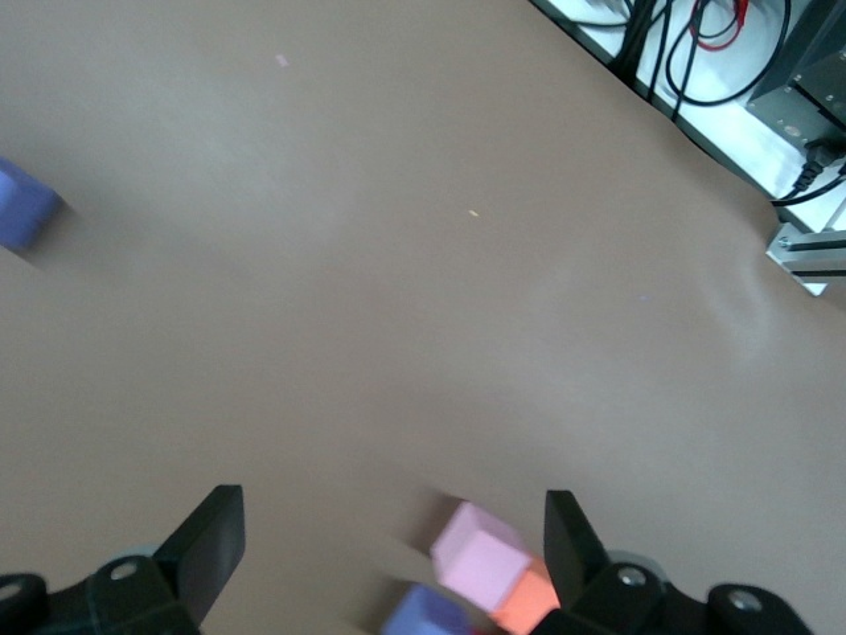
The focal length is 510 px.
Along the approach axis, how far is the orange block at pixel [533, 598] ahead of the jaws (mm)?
Approx. 292 millimetres.
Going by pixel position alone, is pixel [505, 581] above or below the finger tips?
Below.
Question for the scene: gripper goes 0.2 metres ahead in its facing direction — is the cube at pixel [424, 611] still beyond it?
Yes.
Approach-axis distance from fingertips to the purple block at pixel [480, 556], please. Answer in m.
Approx. 0.287 metres.
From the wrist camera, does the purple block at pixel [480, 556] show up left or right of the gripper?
Right.
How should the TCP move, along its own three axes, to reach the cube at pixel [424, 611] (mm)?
Right: 8 millimetres; down: 237 millimetres; forward: 297 millimetres.
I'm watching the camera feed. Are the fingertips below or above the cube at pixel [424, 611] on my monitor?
Above.
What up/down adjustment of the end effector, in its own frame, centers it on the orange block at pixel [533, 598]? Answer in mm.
Down: 221 millimetres.
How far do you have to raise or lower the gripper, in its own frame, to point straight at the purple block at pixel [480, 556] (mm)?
Down: 176 millimetres.
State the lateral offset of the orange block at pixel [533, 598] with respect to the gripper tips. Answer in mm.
Right: 109 millimetres.
